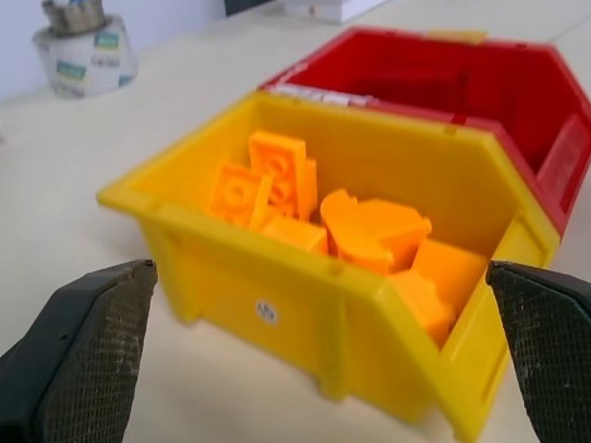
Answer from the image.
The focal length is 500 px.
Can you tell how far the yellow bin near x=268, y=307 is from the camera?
202 mm
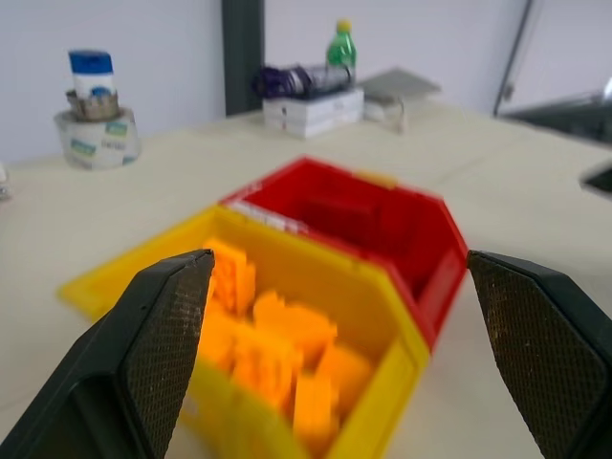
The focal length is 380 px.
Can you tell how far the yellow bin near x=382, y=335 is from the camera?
226 mm
